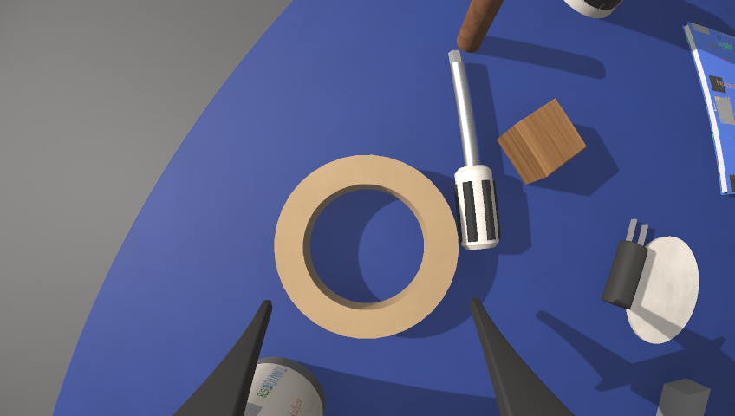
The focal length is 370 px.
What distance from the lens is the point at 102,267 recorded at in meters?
1.026

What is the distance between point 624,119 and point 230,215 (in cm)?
31.4

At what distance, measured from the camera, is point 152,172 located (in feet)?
3.430

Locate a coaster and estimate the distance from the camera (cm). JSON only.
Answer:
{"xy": [665, 291], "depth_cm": 23.1}

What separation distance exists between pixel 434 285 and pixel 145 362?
0.231 metres

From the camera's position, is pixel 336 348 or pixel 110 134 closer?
pixel 336 348

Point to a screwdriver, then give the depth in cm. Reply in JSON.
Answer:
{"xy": [473, 176], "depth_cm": 22.1}

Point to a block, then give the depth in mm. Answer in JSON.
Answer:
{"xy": [683, 399], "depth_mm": 198}

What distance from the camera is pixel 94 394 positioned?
0.785 feet

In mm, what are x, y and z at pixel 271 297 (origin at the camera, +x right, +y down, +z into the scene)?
(-65, 61, 243)

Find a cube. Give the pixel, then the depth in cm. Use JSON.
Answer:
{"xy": [542, 142], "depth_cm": 20.9}

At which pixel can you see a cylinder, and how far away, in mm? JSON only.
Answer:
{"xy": [477, 23], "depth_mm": 214}

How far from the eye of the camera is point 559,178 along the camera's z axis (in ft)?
0.803

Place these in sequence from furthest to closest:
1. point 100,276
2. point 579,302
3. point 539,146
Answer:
1. point 100,276
2. point 579,302
3. point 539,146

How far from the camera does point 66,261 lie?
1.032 m

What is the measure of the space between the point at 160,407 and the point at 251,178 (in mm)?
202

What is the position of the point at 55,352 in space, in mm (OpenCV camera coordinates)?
(-1206, 559, 1006)

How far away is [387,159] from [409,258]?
0.068m

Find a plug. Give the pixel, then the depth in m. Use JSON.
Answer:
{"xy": [626, 269], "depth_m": 0.218}

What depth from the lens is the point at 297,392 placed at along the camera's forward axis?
19.9 cm

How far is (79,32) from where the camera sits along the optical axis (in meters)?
1.107

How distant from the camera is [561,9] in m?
0.256

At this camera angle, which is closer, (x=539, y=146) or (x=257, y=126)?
(x=539, y=146)
